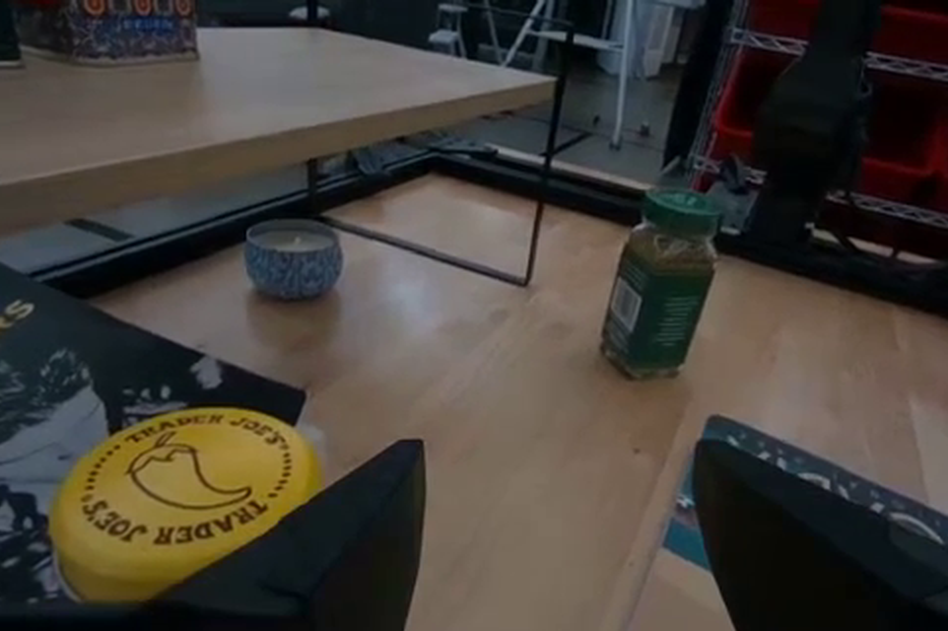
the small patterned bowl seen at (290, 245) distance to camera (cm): 40.9
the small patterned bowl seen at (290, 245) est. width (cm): 6.1
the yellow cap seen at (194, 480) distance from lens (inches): 4.7
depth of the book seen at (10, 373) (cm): 27.0
